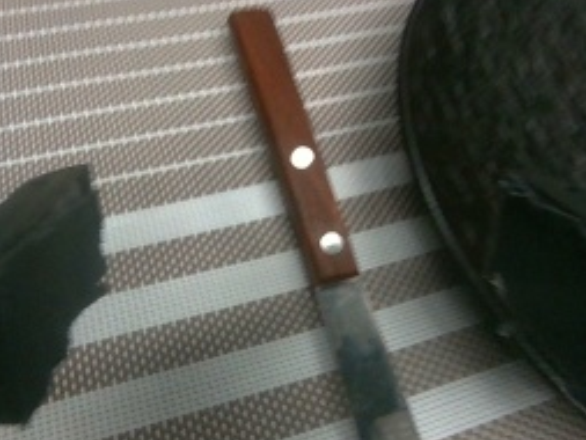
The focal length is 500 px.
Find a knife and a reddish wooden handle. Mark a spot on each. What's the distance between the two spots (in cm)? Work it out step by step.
Knife: at (383, 415), depth ~ 12.0 cm
Reddish wooden handle: at (318, 221), depth ~ 13.7 cm
Offset in the image plane ~ 4.7 cm
Depth offset = 13.7 - 12.0 = 1.7 cm
Distance = sqrt(offset in the image plane**2 + depth offset**2) = sqrt(4.7**2 + 1.7**2) = 5.0 cm
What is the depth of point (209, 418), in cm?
12.1
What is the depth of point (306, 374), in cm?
12.7
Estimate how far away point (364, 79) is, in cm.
17.6
